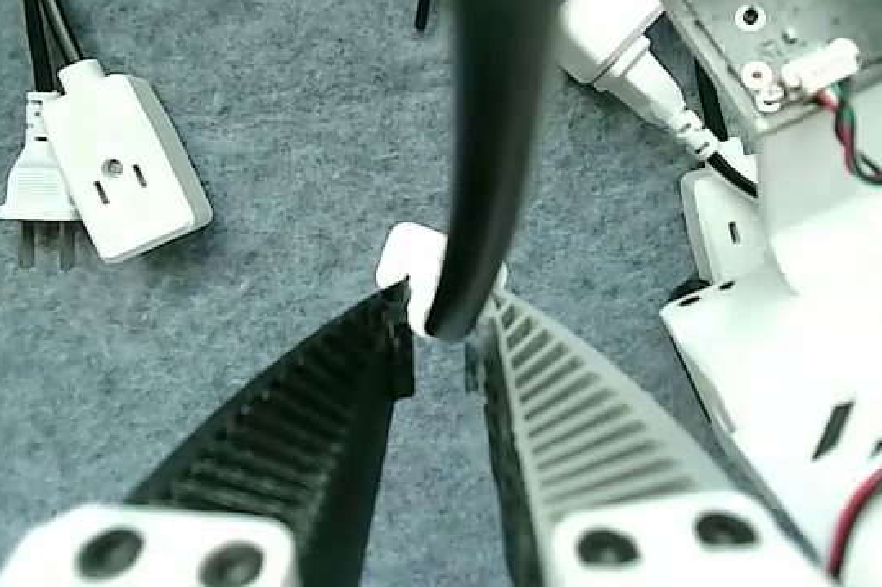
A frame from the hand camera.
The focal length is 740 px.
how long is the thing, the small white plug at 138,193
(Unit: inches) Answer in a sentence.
The actual length of the small white plug at 138,193 is close to 2.2 inches.
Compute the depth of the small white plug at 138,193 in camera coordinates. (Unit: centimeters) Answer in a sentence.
The small white plug at 138,193 lies at roughly 20.8 centimeters from the camera.
